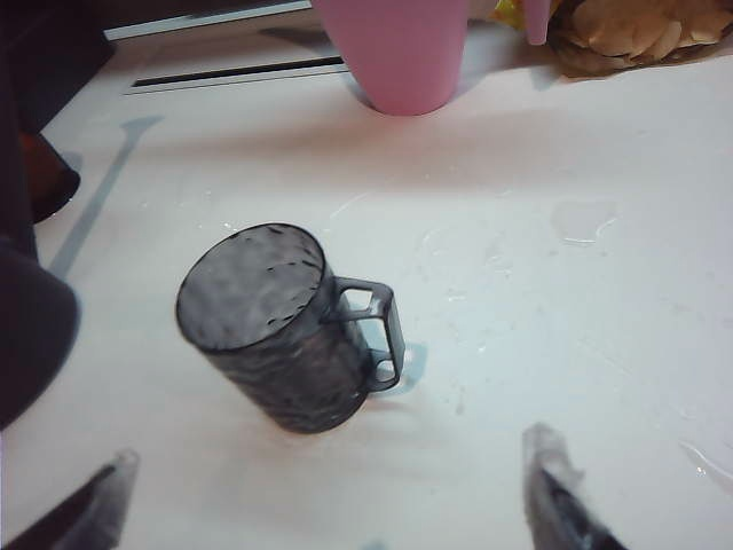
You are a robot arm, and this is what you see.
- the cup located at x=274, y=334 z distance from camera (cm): 22.6
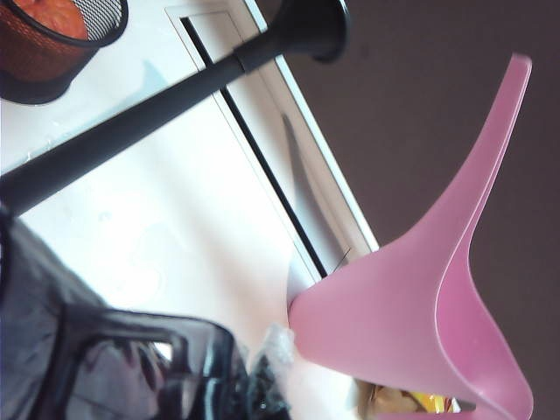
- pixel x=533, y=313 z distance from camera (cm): 53.3
